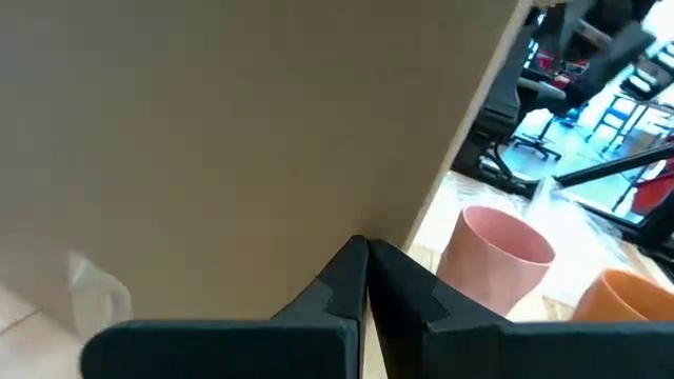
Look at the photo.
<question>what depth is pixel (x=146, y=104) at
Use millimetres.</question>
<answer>127mm</answer>
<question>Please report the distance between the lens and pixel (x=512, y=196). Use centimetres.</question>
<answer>65.4cm</answer>
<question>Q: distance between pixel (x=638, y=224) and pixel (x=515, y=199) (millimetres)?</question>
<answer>226mm</answer>
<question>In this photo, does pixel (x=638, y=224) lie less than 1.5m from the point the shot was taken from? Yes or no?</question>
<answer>Yes</answer>
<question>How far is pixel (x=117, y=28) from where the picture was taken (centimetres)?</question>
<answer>12.3cm</answer>
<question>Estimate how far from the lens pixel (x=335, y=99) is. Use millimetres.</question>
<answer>104mm</answer>
